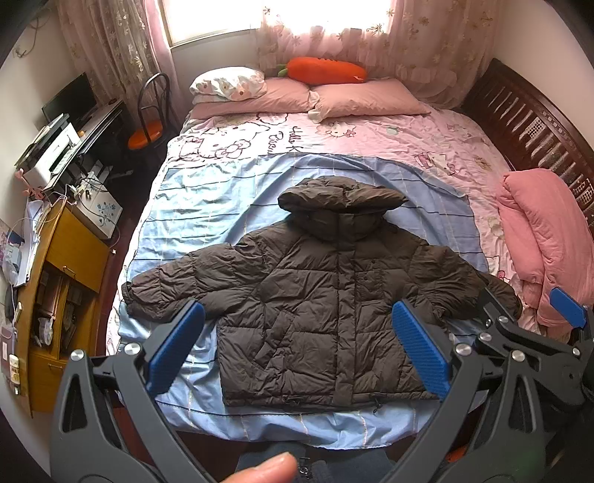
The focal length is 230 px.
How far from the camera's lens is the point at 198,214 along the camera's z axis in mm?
789

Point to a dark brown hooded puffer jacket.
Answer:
(319, 297)

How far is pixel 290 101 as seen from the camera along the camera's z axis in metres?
1.163

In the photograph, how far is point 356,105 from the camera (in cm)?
113.5

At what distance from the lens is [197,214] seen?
2.582 ft

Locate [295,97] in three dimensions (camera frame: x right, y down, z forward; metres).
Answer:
(-0.012, -0.832, 1.164)

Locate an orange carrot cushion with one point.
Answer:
(323,71)

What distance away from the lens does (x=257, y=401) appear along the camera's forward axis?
40.1cm

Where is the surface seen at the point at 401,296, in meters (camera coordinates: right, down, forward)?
(0.286, 0.159, 0.568)

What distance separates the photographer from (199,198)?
32.55 inches

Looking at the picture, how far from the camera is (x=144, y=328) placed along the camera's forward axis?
20.93 inches

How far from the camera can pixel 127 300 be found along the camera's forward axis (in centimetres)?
54.1

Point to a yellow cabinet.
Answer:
[56, 297]
